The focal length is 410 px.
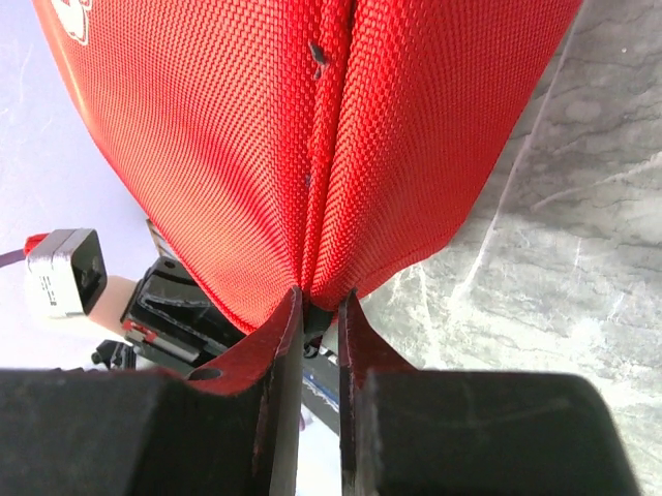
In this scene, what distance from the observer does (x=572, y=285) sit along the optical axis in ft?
0.51

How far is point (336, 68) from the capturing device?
0.09 metres

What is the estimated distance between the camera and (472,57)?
0.305ft

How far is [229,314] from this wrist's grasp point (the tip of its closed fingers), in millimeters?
52

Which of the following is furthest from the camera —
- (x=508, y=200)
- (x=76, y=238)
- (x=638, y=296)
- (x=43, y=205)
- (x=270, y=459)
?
(x=43, y=205)

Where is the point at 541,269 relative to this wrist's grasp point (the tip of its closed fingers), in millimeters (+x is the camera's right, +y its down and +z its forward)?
(86, -9, 13)

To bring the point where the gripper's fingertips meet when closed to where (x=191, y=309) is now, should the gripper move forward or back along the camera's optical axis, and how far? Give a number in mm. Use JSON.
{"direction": "forward", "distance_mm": 113}

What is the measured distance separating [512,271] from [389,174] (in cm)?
9.8

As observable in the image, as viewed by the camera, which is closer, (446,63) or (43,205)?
(446,63)

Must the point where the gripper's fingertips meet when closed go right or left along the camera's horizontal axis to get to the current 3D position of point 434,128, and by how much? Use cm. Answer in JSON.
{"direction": "right", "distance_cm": 3.0}

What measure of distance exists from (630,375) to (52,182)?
2.407 ft

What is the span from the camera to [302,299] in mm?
130

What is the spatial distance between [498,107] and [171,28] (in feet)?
0.30

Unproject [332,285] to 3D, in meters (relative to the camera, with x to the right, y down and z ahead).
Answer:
(-0.002, 0.012, 0.127)

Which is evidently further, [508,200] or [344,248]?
[508,200]

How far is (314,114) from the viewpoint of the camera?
9.5cm

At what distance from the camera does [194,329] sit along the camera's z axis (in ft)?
0.84

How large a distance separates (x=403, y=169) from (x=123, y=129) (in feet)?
0.37

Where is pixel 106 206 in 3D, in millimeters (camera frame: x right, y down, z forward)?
(-387, -66, 671)

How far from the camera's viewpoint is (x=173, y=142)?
13.5cm

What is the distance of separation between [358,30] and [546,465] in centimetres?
8.0

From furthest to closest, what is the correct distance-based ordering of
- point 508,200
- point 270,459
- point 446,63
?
point 508,200, point 446,63, point 270,459

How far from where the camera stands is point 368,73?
8.5 cm

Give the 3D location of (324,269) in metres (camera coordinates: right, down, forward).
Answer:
(-0.004, 0.007, 0.123)

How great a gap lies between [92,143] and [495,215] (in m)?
0.66

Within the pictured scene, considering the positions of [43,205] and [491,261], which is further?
[43,205]

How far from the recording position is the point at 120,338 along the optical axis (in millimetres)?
257
